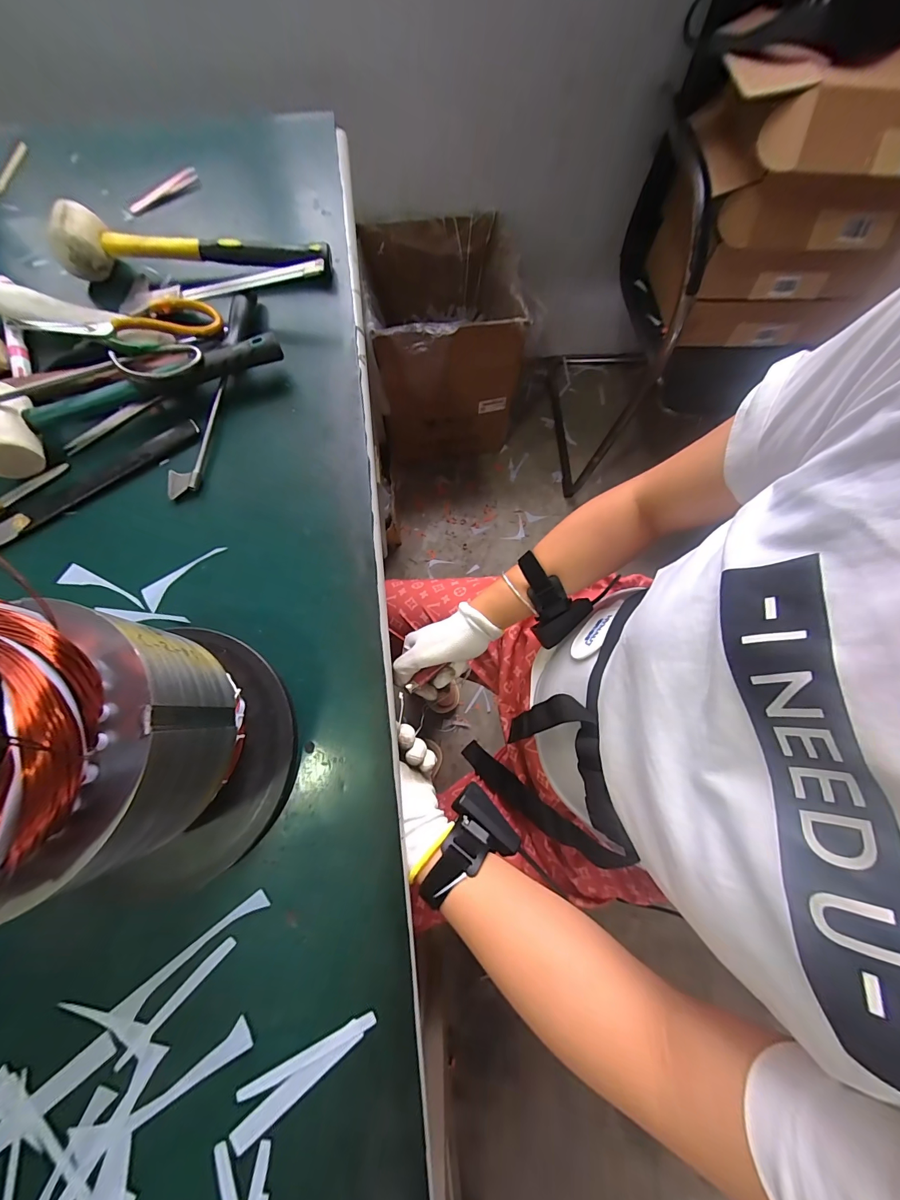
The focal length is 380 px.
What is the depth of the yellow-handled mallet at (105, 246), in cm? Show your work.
Opposite edges: (47, 227), (330, 276)
Physical size ≈ 31.5 cm
Size in pixels = √((330 − 47)² + (276 − 227)²) = 287 px
Distance from the camera = focal length × physical size ÷ size in pixels = 380 × 31.5 ÷ 287 = 41.7 cm
